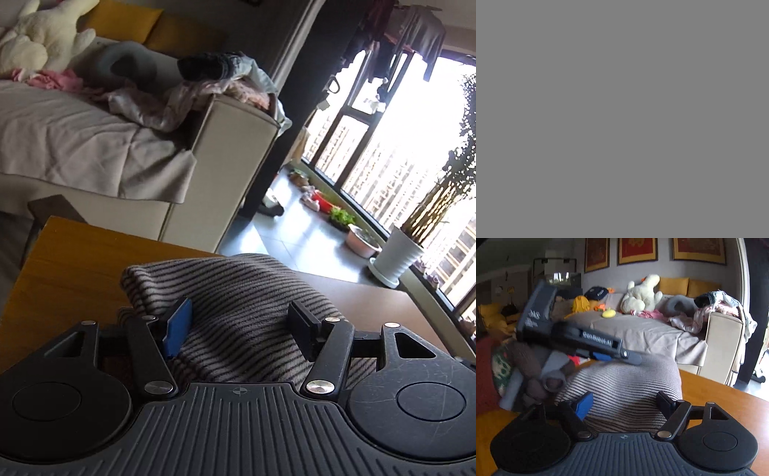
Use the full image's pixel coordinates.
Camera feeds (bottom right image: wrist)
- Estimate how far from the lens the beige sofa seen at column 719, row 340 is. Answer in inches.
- Roughly 27.2 inches from the viewpoint.
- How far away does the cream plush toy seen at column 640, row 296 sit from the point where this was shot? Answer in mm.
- About 1435 millimeters.
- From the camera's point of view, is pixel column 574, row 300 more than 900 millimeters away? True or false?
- True
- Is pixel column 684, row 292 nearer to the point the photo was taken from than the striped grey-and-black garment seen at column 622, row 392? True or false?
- False
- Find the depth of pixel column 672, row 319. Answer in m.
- Around 1.012 meters.
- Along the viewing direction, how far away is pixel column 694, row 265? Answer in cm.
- The camera is 117.2 centimeters from pixel column 694, row 265.
